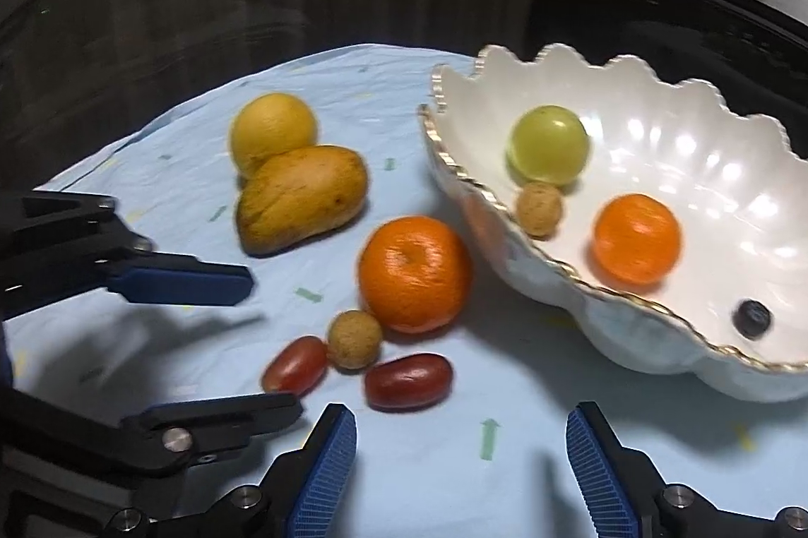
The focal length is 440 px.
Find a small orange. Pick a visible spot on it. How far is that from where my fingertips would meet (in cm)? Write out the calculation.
Where the fingertips would meet: pixel (464, 415), depth ≈ 12.9 cm
Small orange: pixel (412, 271), depth ≈ 15.9 cm
Forward = object depth - fingertip depth = 15.9 - 12.9 = 3.0 cm
Right of the fingertips ≈ -1.9 cm
Down from the fingertips ≈ -4.5 cm
Straight-line distance = √(forward² + right² + down²) = √(3.0² + (-1.9)² + (-4.5)²) = 5.7 cm
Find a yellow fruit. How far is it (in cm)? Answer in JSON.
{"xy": [275, 124], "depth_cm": 20.7}
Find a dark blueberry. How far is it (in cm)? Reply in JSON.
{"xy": [750, 318], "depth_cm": 18.0}
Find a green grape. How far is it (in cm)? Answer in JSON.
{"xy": [550, 143], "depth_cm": 22.2}
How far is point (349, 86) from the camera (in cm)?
34.5
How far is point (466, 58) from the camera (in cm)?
42.7
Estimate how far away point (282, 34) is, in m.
0.432
